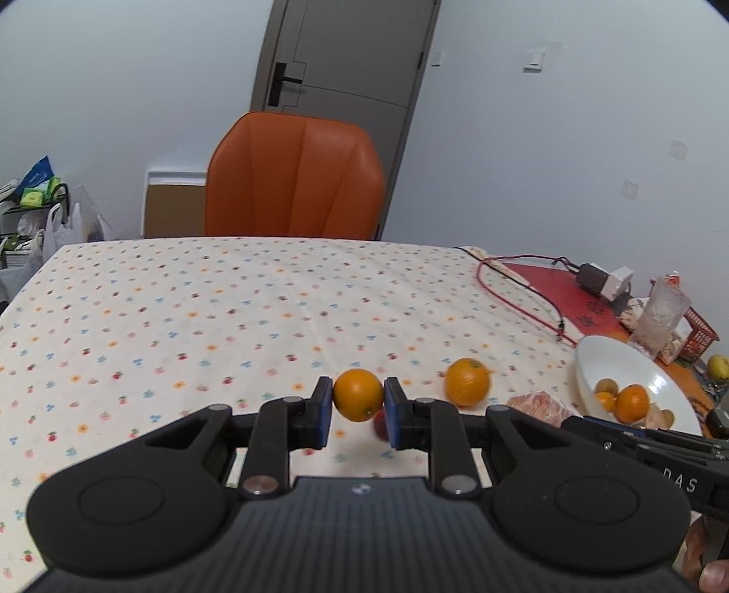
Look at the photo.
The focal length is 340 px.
how much behind the flower-dotted tablecloth @ (182, 310) is the spot at (562, 354)
A rough figure will do. Reply in plain English. That's about 73mm.
Taking 500mm as the threshold, is the spot at (616, 390) beyond it from the camera? (yes/no) no
The small round orange fruit @ (358, 395) — depth? A rough figure will do. Reply in plain English. I'd say 137mm.
What's the depth to the spot at (222, 92)? A rough figure will do. Reply in plain English. The camera is 1353mm from the spot at (222, 92).
